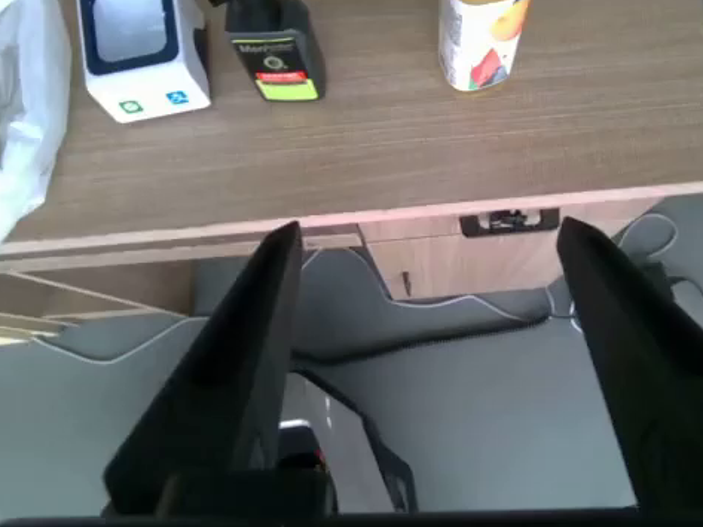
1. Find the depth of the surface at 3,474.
The depth of the surface at 3,474 is 113.5 cm.
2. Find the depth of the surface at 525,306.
The depth of the surface at 525,306 is 111.9 cm.
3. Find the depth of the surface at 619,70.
The depth of the surface at 619,70 is 45.7 cm.
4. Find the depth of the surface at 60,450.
The depth of the surface at 60,450 is 112.9 cm.
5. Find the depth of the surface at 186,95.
The depth of the surface at 186,95 is 47.3 cm.
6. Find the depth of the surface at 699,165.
The depth of the surface at 699,165 is 42.3 cm.
